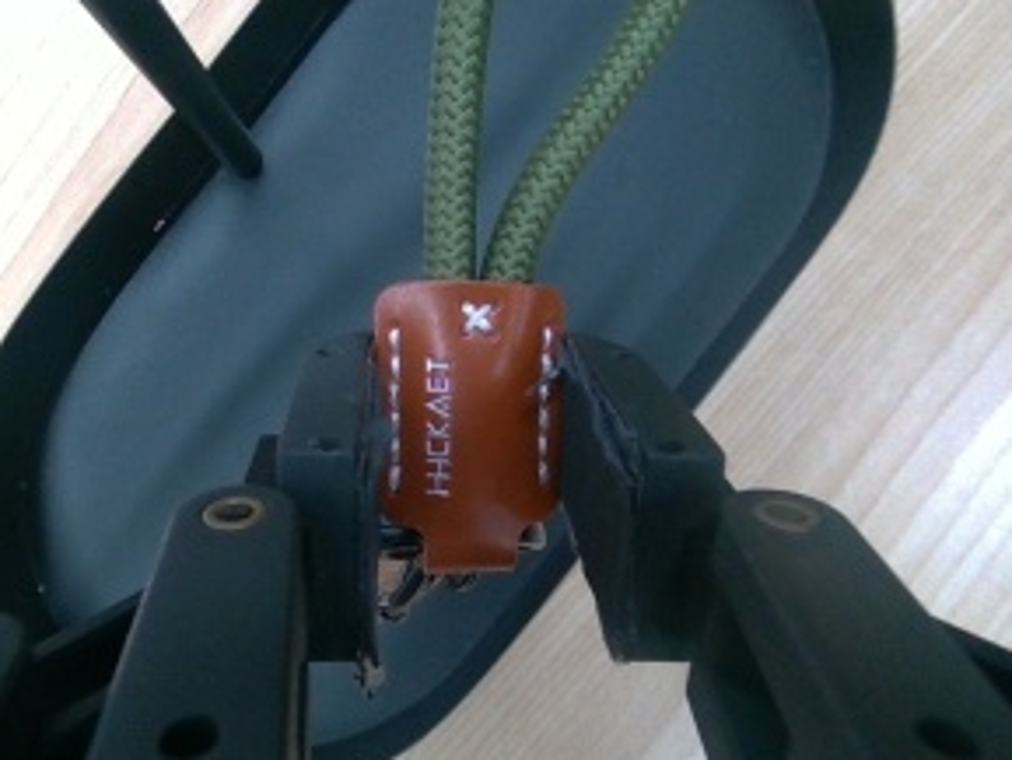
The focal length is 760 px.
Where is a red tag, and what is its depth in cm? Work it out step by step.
Location: (467, 334)
Opposite edges: (469, 281), (469, 569)
Span in pixels = 569 − 281 = 288 px
True span ≈ 3.5 cm
Depth = focal length × true span / span in pixels = 760 × 3.5 / 288 = 9.2 cm
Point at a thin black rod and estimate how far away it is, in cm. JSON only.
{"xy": [159, 64], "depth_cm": 16.5}
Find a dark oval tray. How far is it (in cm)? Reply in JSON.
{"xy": [215, 271], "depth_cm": 22.7}
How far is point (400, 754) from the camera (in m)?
0.219
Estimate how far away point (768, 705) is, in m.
0.065
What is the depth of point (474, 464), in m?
0.093
